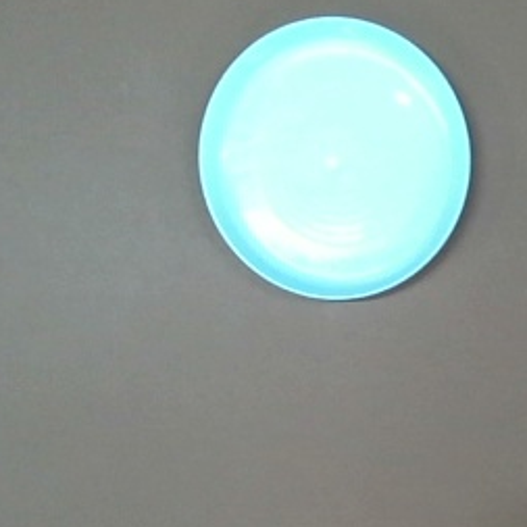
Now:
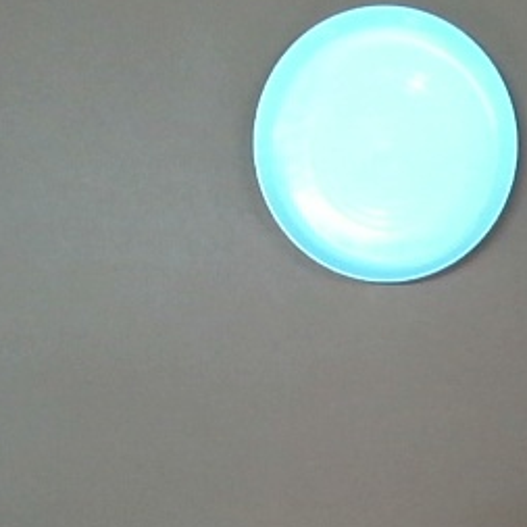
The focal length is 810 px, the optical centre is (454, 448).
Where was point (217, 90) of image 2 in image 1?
[162, 112]
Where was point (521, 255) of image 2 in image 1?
[481, 264]
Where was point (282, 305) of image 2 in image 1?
[240, 327]
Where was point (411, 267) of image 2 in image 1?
[368, 283]
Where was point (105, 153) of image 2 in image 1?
[51, 182]
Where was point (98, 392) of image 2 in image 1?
[60, 425]
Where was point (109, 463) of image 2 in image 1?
[75, 497]
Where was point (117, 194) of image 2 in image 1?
[67, 224]
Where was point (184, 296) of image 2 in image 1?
[140, 324]
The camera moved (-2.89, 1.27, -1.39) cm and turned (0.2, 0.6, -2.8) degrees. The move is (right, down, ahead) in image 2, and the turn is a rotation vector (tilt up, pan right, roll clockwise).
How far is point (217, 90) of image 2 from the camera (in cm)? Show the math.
Same point in image 1: (162, 112)
Lens distortion: small
With the camera's turn undone = (162, 112) rotated by (-0.2, -0.6, 2.8) degrees = (170, 100)
Parallax in x = 170 − 217 = -47 px
Pixels from centre = 170 − 454 = -284 px
Depth = (focal length × move right − pixels from centre × move ahead) / parallax = (810 × (-2.89) − (-284) × (-1.39)) / (-47) = (-2340.9 − 394.76) / (-47) = -2735.66 / (-47) = 58.2 cm
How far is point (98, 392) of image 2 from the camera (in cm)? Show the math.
Same point in image 1: (60, 425)
Lens distortion: small
With the camera's turn undone = (60, 425) rotated by (-0.2, -0.6, 2.8) degrees = (51, 408)
Parallax in x = 51 − 98 = -47 px
Pixels from centre = 51 − 454 = -403 px
Depth = (focal length × move right − pixels from centre × move ahead) / parallax = (810 × (-2.89) − (-403) × (-1.39)) / (-47) = (-2340.9 − 560.17) / (-47) = -2901.07 / (-47) = 61.7 cm
